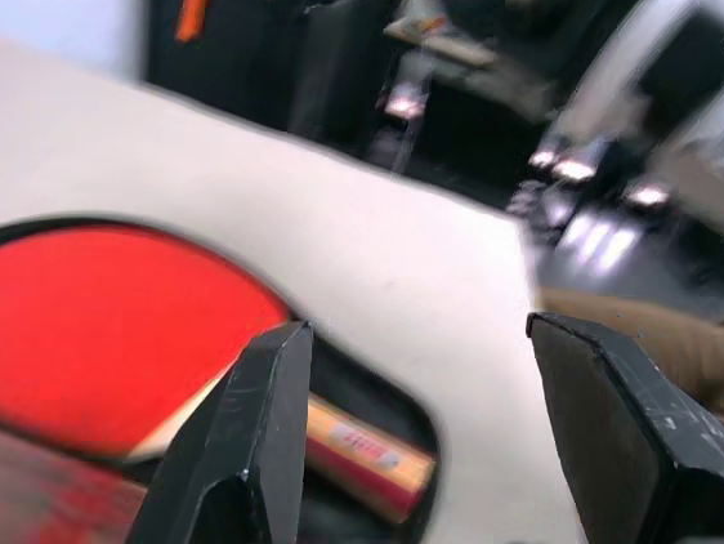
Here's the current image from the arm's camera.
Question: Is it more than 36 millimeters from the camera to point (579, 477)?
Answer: Yes

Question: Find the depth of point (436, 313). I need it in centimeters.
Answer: 34.8 centimeters

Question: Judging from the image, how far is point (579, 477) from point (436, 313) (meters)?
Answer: 0.266 meters

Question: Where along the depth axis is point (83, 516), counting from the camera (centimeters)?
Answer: 16.2 centimeters

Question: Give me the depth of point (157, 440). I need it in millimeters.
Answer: 195 millimeters

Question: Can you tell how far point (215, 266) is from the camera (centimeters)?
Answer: 28.9 centimeters

